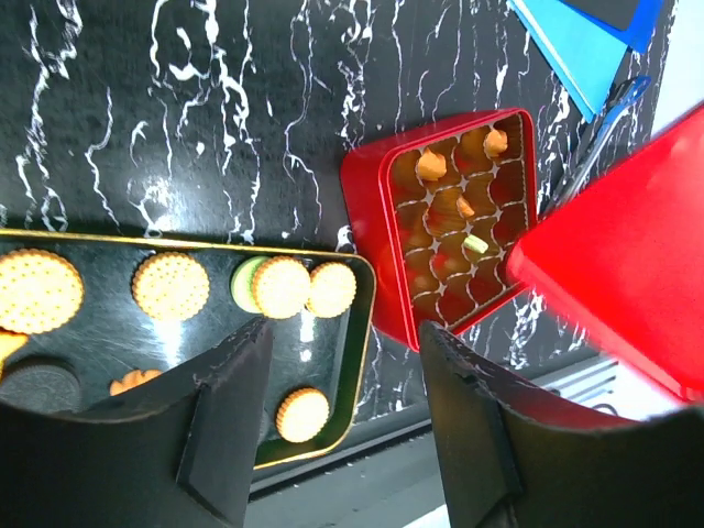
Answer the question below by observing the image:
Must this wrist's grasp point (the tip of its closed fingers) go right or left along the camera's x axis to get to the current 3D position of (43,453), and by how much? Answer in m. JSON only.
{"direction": "left", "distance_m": 0.027}

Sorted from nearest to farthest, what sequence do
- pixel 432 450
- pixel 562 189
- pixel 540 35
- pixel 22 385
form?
pixel 22 385, pixel 540 35, pixel 432 450, pixel 562 189

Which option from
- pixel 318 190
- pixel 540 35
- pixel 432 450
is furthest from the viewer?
pixel 432 450

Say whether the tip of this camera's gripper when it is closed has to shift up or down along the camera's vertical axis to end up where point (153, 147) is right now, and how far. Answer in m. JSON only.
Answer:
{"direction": "up", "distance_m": 0.097}

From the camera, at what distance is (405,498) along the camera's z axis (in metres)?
0.500

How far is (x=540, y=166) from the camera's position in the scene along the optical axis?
51.8 centimetres

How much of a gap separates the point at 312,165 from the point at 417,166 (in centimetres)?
8.6

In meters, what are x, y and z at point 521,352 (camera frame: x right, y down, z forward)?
(0.231, 0.116, 0.587)

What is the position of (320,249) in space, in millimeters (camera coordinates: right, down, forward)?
(-28, -16, 364)

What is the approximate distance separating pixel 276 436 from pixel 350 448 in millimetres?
109

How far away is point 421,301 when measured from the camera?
0.388m

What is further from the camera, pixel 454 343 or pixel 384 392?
pixel 384 392

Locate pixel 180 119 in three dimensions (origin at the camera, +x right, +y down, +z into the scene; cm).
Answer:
(-11.3, -9.8, 27.9)

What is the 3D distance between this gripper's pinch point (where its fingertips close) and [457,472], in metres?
0.063

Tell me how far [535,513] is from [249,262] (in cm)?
27.5

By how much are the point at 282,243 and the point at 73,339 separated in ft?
0.509

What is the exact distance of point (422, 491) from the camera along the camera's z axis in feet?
1.695

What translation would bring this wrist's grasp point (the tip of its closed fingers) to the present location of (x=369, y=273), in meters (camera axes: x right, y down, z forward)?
(0.015, -0.015, 0.219)

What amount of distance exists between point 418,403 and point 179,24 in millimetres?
419

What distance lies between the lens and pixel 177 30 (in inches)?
10.52

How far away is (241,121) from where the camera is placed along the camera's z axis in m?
0.302

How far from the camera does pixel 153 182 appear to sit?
0.279 m

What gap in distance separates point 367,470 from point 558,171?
427 mm

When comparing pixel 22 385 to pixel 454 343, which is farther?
pixel 22 385

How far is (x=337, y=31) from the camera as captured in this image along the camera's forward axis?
1.078ft

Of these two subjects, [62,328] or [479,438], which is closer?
[479,438]

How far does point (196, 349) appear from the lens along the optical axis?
0.316m
